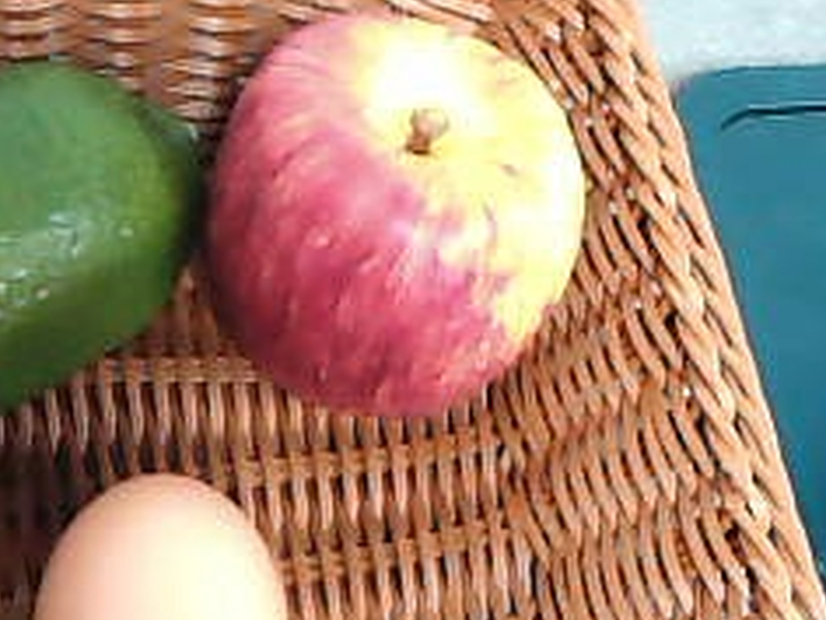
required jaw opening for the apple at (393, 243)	6.6 cm
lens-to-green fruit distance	26.9 cm
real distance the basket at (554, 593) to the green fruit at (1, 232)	13.1 cm
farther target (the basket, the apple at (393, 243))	the basket
